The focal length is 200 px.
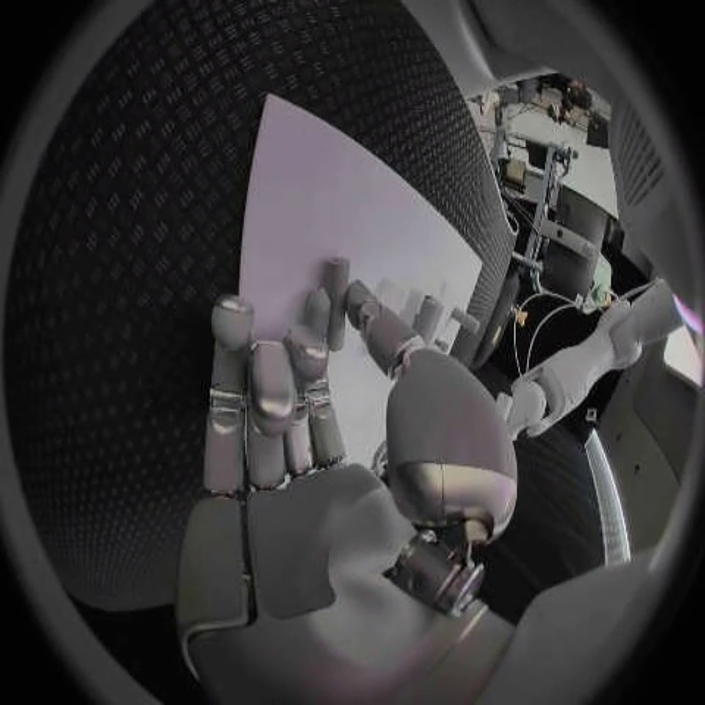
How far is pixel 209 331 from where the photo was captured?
91 mm

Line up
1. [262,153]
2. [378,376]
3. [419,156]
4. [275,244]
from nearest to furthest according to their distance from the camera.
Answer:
1. [262,153]
2. [275,244]
3. [419,156]
4. [378,376]

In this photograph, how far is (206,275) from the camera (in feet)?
0.261

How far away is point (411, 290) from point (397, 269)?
34 millimetres

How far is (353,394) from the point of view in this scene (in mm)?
196

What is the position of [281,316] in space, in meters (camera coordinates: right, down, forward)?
(-0.040, -0.016, 0.113)

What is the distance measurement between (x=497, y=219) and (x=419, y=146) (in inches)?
12.36

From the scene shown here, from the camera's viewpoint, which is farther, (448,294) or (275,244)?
(448,294)

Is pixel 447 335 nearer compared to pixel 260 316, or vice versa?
pixel 260 316

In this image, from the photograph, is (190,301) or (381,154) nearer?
(190,301)

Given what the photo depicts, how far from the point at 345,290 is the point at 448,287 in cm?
18.3

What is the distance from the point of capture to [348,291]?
4.97 inches

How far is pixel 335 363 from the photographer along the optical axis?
0.160m

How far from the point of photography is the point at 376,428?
277 mm

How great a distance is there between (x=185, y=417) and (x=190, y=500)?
0.263 ft

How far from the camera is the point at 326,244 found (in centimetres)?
11.1

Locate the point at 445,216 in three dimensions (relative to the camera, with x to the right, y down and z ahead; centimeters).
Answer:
(10.6, -11.6, 17.9)

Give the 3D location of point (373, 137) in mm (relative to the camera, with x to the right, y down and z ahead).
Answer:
(17, -109, 97)

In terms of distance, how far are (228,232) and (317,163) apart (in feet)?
0.179

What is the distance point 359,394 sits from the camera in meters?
0.203

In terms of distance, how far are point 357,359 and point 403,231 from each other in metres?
0.097

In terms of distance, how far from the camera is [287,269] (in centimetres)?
10.3

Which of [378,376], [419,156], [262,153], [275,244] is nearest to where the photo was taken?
[262,153]
